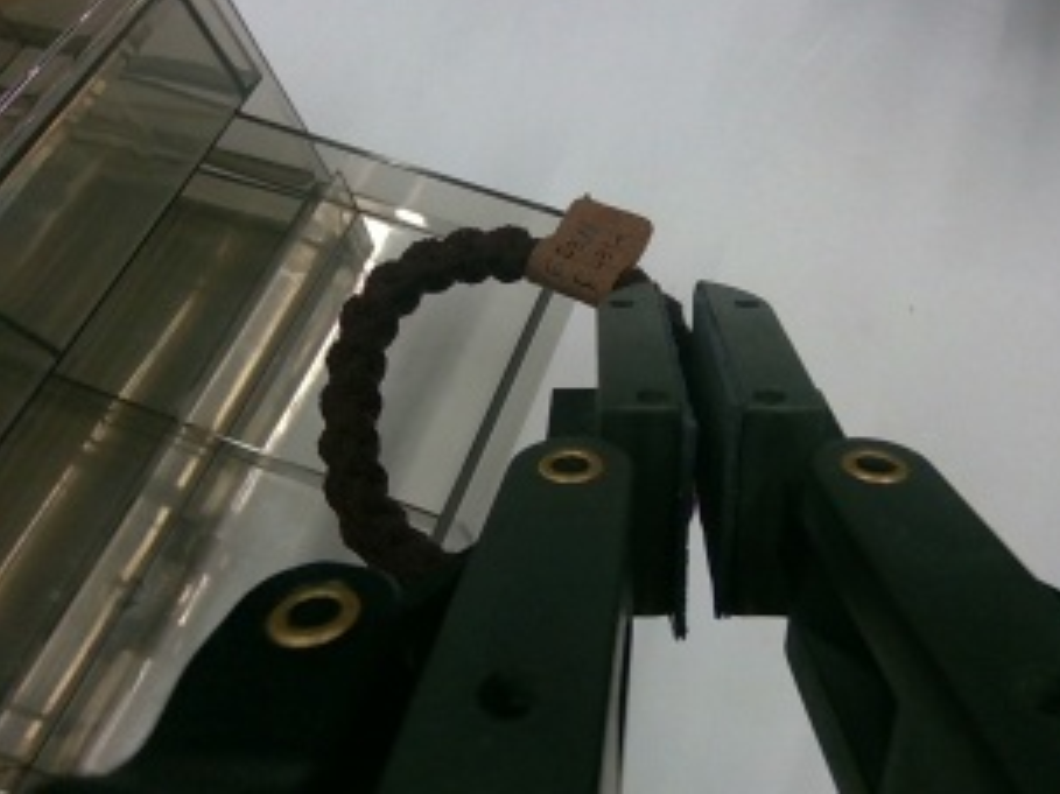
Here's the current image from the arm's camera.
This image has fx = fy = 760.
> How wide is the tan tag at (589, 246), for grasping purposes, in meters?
0.011 m
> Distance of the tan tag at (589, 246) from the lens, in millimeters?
102 mm
